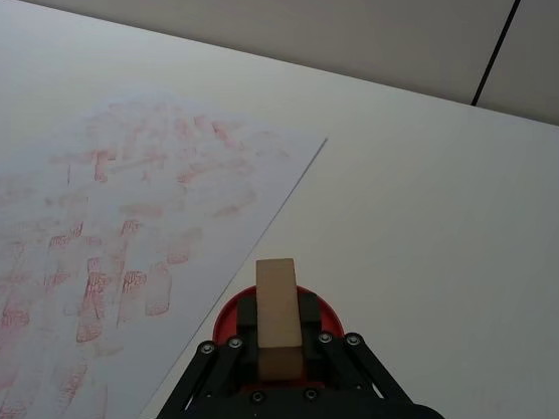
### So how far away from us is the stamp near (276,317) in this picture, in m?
0.159 metres

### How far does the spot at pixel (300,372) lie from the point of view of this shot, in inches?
6.1 inches

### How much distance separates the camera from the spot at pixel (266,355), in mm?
151 millimetres

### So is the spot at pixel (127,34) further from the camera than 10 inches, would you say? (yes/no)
yes

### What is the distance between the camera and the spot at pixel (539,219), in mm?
286 millimetres

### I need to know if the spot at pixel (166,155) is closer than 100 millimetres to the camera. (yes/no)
no

